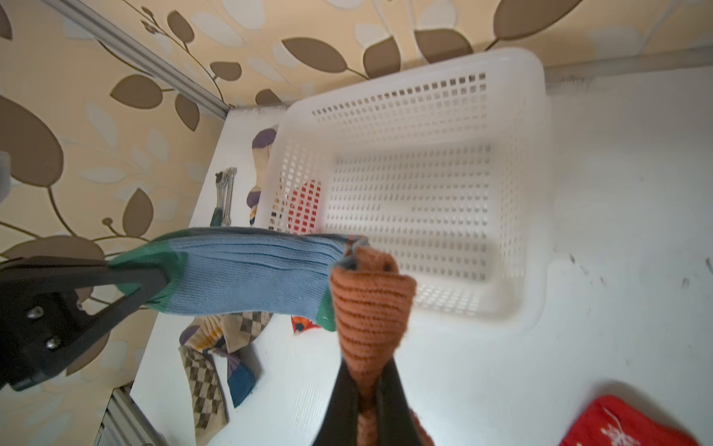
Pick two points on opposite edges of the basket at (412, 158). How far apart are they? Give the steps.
Actual size: about 36.4 cm
Edge pixels: (262, 191), (550, 191)
Apparent size = 550 - 262 = 288 px
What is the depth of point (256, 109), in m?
0.616
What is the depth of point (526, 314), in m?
0.195
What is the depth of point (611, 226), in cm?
25.9
